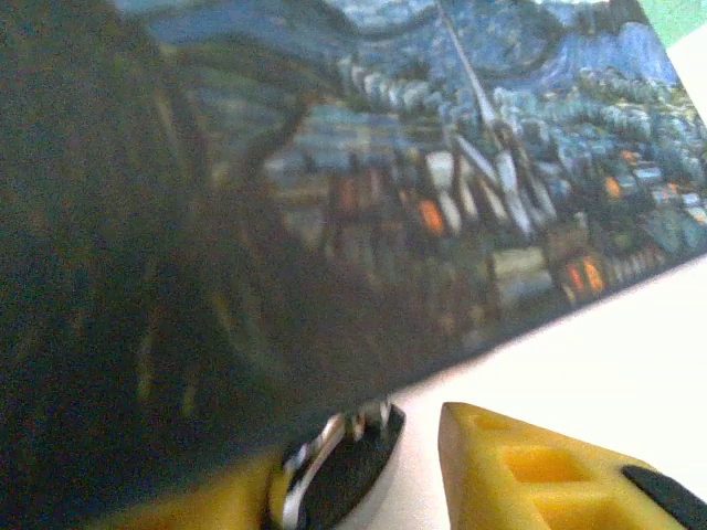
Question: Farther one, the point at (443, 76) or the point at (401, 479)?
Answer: the point at (401, 479)

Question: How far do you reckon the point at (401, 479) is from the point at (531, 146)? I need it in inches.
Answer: 3.6 inches

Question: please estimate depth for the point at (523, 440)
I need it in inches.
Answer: 2.9 inches

